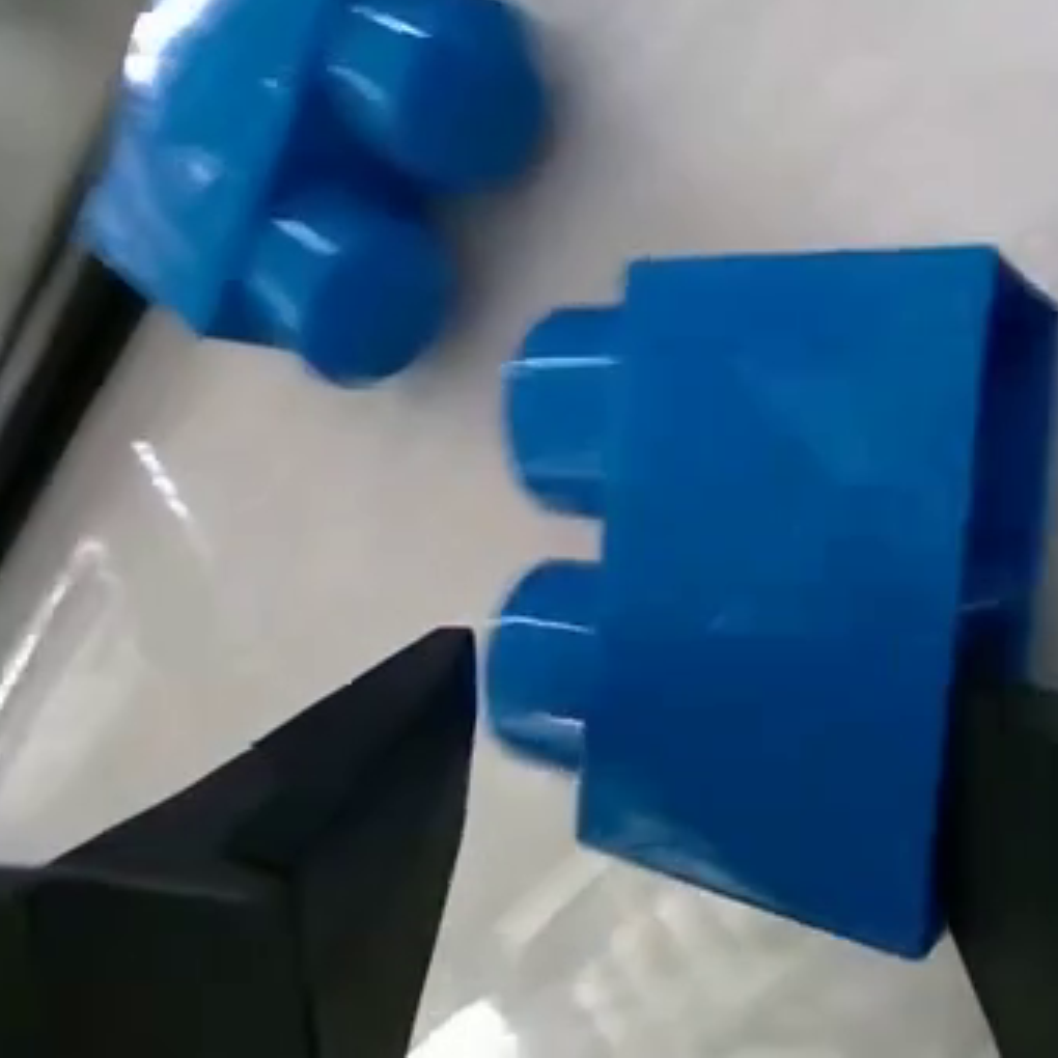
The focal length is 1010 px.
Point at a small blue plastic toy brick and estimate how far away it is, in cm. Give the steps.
Position in the image: (788, 415)
Edge pixels: (746, 899), (791, 257)
Apparent span = sqrt((791 - 746)**2 + (899 - 257)**2) = 644 px
Physical span ~ 5.8 cm
Depth = focal length * physical span / apparent span = 1010 * 5.8 / 644 = 9.1 cm
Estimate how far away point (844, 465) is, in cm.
8.7
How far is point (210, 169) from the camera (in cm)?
14.6
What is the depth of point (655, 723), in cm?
9.4
